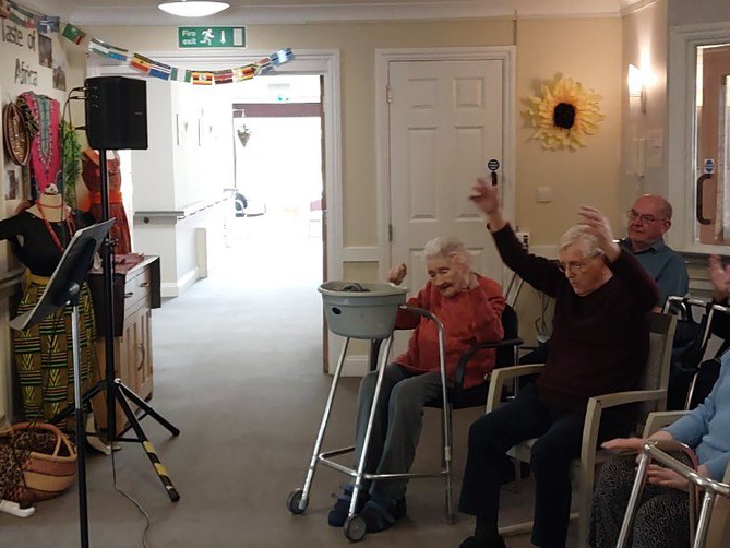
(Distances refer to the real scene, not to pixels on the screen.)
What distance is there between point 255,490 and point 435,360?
98 centimetres

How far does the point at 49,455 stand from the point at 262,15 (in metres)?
3.20

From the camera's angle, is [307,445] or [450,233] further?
[450,233]

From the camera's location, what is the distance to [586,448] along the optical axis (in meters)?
3.21

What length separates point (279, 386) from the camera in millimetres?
6021

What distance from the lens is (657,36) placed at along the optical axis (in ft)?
17.9

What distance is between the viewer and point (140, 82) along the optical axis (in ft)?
13.7

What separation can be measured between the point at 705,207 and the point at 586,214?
2.25m

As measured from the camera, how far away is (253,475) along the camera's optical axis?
14.5 feet

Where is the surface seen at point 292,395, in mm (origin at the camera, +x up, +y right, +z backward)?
(-727, -433, -5821)

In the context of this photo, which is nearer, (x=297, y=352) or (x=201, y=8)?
(x=201, y=8)

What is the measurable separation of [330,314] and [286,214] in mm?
13261

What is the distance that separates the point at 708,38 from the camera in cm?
516

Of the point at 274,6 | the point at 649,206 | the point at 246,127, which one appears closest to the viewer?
the point at 649,206

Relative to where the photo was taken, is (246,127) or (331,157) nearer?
(331,157)

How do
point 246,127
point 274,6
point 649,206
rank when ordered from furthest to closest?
1. point 246,127
2. point 274,6
3. point 649,206

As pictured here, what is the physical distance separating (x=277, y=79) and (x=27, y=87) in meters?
8.76

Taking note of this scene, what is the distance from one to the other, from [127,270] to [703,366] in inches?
114

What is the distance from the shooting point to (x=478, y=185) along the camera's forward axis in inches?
144

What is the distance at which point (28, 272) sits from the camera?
4.69 metres

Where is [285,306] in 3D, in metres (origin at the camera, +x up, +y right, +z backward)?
(-0.30, -0.74, -8.98)

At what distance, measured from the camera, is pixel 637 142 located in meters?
5.83

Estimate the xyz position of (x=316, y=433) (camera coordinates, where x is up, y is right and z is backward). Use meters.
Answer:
(-0.83, -0.25, -5.09)
